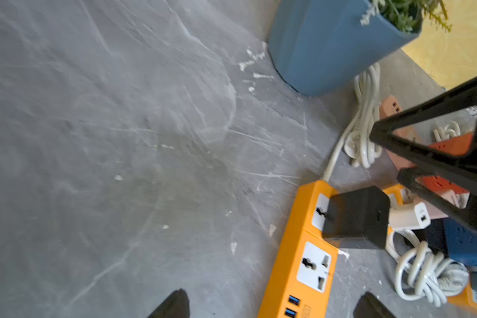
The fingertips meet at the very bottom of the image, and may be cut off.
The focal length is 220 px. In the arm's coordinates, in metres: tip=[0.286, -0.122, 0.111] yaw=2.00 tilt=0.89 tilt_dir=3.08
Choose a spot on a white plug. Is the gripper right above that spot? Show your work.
White plug: at (409, 216)
Where the gripper would land: (206, 278)
Gap right in the image ≈ 0.211 m
Gap up in the image ≈ 0.053 m
Image right, in the arm's axes = (cos(yaw), sin(yaw)) = (cos(2.00), sin(2.00)) = (-0.416, 0.909)
Image up, in the arm's axes = (-sin(yaw), cos(yaw)) = (-0.909, -0.416)
Move = gap right * image right + gap up * image up = 0.211 * (-0.416, 0.909) + 0.053 * (-0.909, -0.416) = (-0.136, 0.170) m
New position = tip + move = (0.286, -0.122) + (-0.136, 0.170) = (0.150, 0.048) m
Distance to move = sqrt((-0.136)^2 + 0.170^2) = 0.218 m
Lined up (within 0.02 m)? 0.218 >= 0.02, so no
